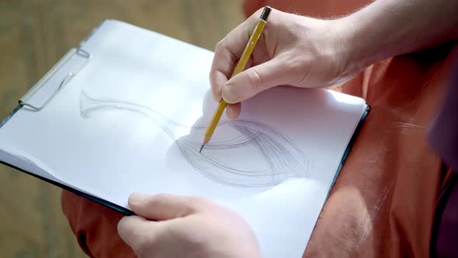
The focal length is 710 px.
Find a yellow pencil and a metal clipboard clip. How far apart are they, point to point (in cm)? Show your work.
Yellow pencil: pixel (237, 70), depth ≈ 72.8 cm
Metal clipboard clip: pixel (55, 79), depth ≈ 76.9 cm
Difference across the image ≈ 19.7 cm
Depth difference = 76.9 - 72.8 = 4.1 cm
Straight-line distance = sqrt(difference across the image^2 + depth difference^2) = sqrt(19.7^2 + 4.1^2) = 20.1 cm
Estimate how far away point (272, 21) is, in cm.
74.3
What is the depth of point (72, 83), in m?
0.768
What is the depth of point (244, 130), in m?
0.728
